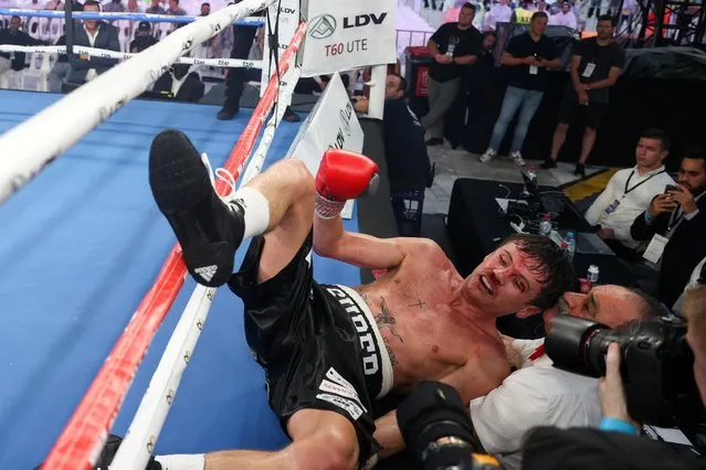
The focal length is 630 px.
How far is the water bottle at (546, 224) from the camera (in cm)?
297.3
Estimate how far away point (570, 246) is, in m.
2.936
